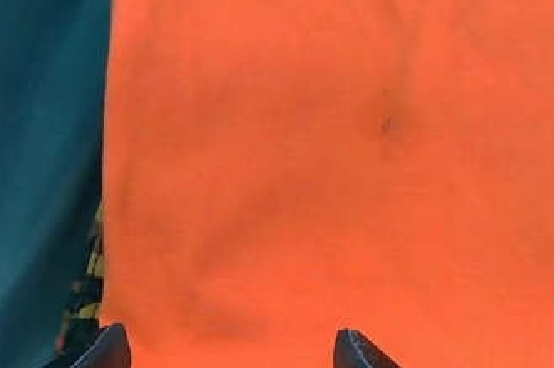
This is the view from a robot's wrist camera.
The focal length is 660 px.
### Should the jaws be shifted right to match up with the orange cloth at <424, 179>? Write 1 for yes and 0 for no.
1

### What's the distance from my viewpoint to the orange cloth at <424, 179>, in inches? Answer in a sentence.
Along the camera's viewing axis, the orange cloth at <424, 179> is 9.2 in out.

